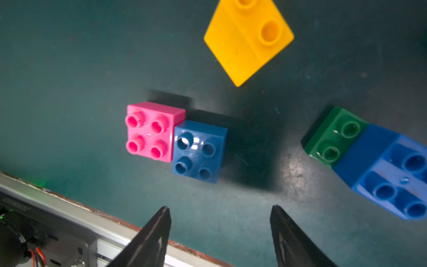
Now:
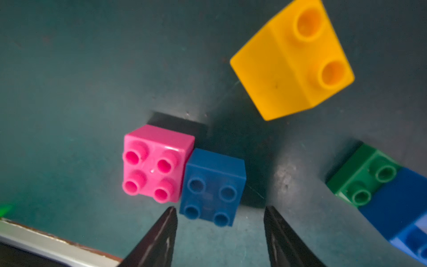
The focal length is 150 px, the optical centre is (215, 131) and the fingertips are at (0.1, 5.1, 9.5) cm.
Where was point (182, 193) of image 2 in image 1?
[173, 154]
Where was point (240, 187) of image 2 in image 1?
[219, 145]
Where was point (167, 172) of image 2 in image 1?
[159, 132]
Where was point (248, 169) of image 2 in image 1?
[231, 137]
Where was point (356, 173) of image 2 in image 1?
[325, 132]
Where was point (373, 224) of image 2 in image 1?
[343, 177]
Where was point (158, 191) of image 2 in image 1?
[153, 150]
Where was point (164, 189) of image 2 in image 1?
[157, 147]
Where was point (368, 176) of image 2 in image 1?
[335, 134]
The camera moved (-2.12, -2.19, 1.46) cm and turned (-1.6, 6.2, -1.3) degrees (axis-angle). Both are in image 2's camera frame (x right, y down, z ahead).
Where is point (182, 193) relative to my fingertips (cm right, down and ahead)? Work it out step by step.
In image 1: (173, 154)
Lens distortion: small
Corrected for the turn = (173, 154) rotated by (1.6, -6.2, 1.3) degrees = (155, 149)
Disparity in y = 149 − 193 = -44 px
Pixels from centre = 149 − 131 = 18 px
Depth = (focal length × move down − pixels from centre × move ahead) ÷ disparity = (150 × (-2.19) − 18 × 1.46) ÷ (-44) = (-328.5 − 26.28) ÷ (-44) = -354.78 ÷ (-44) = 8.1 cm
Right of the camera ≈ -1.8 cm
Down from the camera ≈ 3.1 cm
From the fingertips = (right, down, depth) − fingertips = (-1.8, 3.1, 8.1) − (0.1, 5.1, 9.5) = (-1.9, -2.0, -1.4) cm
Would the fingertips close on that exact spot? no
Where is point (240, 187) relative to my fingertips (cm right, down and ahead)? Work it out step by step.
In image 1: (219, 145)
Lens distortion: small
Corrected for the turn = (219, 145) rotated by (1.6, -6.2, 1.3) degrees = (202, 141)
Disparity in y = 141 − 187 = -46 px
Pixels from centre = 141 − 131 = 10 px
Depth = (focal length × move down − pixels from centre × move ahead) ÷ disparity = (150 × (-2.19) − 10 × 1.46) ÷ (-46) = (-328.5 − 14.6) ÷ (-46) = -343.1 ÷ (-46) = 7.5 cm
Right of the camera ≈ 1.2 cm
Down from the camera ≈ 2.6 cm
From the fingertips = (right, down, depth) − fingertips = (1.2, 2.6, 7.5) − (0.1, 5.1, 9.5) = (1.1, -2.5, -2.0) cm
Would the fingertips close on that exact spot? no
